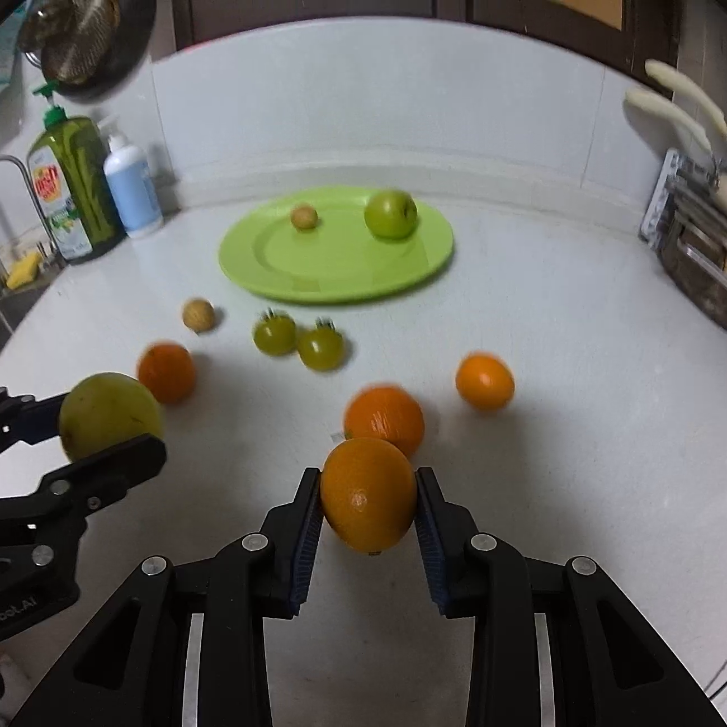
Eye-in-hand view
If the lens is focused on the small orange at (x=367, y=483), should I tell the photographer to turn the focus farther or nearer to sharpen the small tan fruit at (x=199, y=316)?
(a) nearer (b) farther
b
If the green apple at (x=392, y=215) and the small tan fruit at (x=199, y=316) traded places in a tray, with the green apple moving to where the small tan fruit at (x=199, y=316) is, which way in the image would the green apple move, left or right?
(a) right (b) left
b
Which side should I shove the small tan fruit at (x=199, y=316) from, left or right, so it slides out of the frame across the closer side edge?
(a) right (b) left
a
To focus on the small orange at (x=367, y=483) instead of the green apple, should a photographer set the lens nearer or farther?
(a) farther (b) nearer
b
